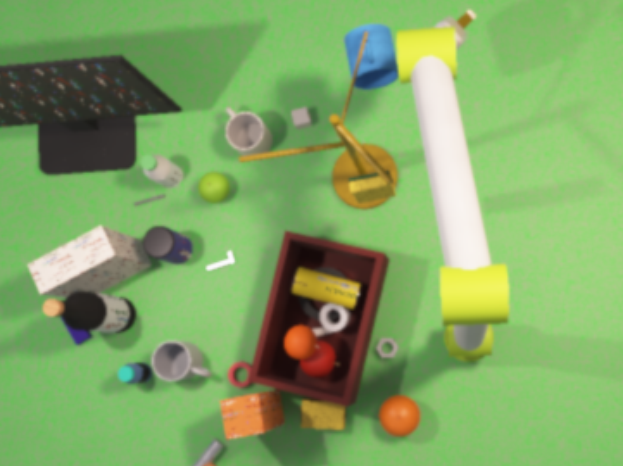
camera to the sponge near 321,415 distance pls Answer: 1.66 m
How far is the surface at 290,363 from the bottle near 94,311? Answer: 0.40 m
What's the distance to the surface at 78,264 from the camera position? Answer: 1.62 m
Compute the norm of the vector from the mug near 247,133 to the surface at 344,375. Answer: 0.55 m
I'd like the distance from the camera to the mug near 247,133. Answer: 1.80 m
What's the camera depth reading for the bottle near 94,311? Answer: 1.60 m
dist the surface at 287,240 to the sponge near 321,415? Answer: 0.36 m
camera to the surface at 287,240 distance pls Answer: 1.64 m
